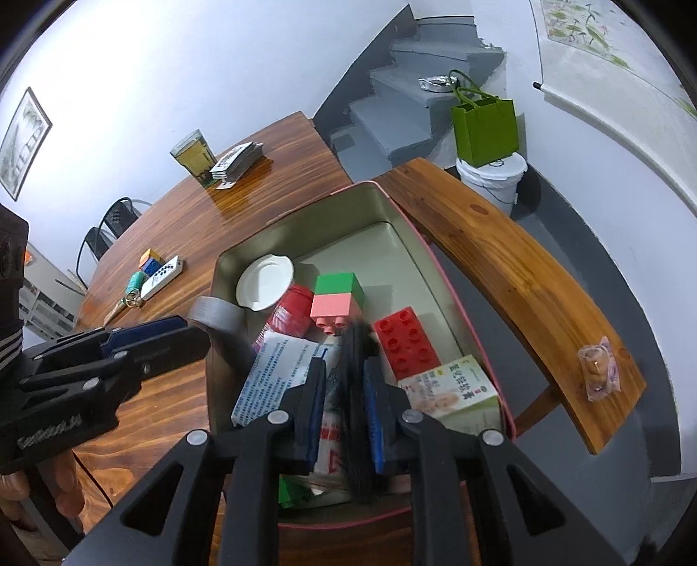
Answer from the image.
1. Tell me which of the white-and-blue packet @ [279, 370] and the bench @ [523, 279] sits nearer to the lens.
Looks like the white-and-blue packet.
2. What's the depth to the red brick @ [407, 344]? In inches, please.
Roughly 7.0 in from the viewpoint.
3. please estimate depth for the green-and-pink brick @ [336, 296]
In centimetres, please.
About 20.5 cm from the camera.
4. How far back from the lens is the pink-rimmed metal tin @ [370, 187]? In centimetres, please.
It's about 23.1 cm away.
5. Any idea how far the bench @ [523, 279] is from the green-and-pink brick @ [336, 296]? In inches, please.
Estimated: 19.7 in.
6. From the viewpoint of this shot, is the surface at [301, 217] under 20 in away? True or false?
true
